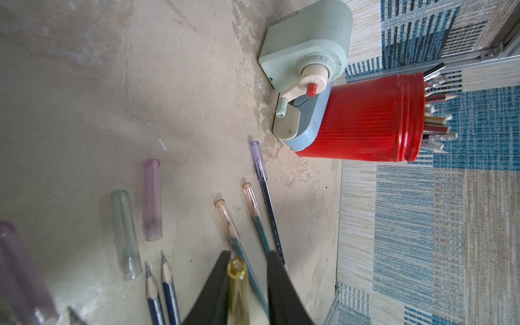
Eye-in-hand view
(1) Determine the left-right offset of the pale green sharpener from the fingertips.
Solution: 2.1 inches right
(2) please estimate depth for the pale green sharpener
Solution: 6.7 inches
